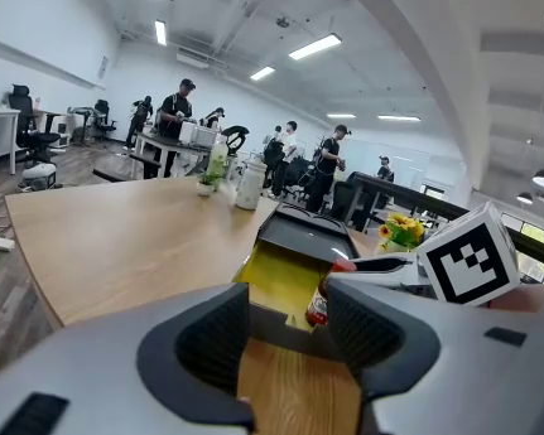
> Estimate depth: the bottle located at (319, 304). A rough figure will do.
0.24 metres
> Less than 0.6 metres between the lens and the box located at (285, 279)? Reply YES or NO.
YES
